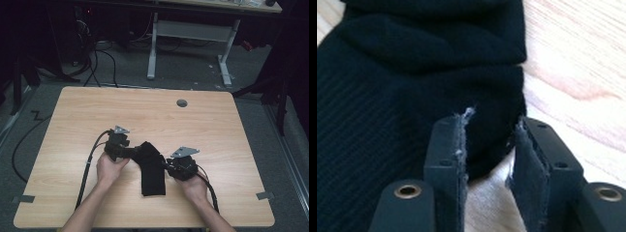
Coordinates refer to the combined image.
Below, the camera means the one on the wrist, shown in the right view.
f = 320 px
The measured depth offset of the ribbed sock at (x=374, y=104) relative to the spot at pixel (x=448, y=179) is 0.048 m.
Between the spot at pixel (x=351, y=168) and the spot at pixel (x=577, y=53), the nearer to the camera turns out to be the spot at pixel (x=351, y=168).
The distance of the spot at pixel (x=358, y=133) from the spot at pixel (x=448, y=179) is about 0.054 m.
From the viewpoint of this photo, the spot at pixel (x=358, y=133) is 0.112 m away.
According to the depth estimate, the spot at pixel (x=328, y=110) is 0.120 m from the camera.
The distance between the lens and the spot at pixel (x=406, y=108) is 0.118 m.
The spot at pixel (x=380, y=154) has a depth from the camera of 0.107 m.
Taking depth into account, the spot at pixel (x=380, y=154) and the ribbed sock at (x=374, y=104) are 0.023 m apart.
